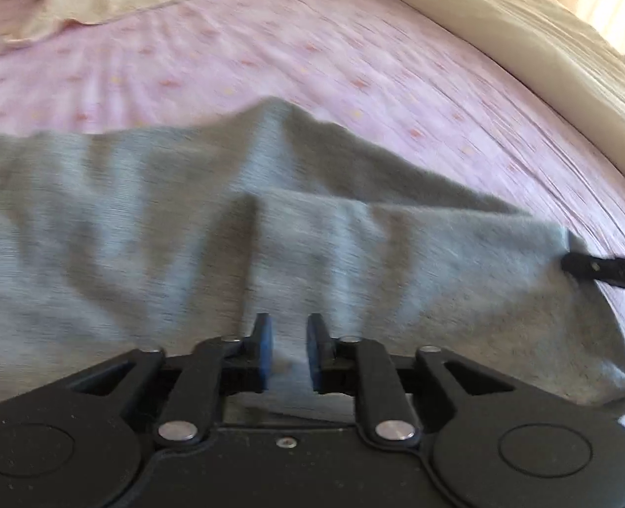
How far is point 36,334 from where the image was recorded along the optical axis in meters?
0.143

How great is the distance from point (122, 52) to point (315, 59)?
21.4 centimetres

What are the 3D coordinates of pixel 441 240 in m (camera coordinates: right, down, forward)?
(0.085, -0.008, 0.233)

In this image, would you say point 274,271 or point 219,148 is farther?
point 219,148

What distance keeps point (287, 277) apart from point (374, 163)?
0.352 ft

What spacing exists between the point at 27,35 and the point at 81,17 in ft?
0.267

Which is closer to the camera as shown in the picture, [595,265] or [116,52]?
[595,265]

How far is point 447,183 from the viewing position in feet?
0.835

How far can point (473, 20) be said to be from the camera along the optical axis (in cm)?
50.4

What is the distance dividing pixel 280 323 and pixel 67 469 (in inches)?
5.56

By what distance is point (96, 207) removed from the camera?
0.592ft

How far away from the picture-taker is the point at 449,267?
22.6cm

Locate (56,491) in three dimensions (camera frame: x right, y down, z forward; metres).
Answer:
(-0.039, 0.038, 0.038)

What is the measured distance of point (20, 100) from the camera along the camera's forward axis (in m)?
0.257

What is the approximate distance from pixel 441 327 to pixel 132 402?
7.11 inches

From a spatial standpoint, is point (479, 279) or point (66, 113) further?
point (66, 113)

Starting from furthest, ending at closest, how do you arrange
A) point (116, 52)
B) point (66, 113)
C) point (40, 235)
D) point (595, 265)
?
point (116, 52) > point (66, 113) > point (595, 265) > point (40, 235)

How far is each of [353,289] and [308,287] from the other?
0.026m

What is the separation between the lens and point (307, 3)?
0.481 metres

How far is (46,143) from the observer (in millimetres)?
182

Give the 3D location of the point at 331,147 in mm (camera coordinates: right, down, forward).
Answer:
(14, -73, 246)

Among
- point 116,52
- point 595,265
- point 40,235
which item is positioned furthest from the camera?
point 116,52

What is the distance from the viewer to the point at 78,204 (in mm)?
172
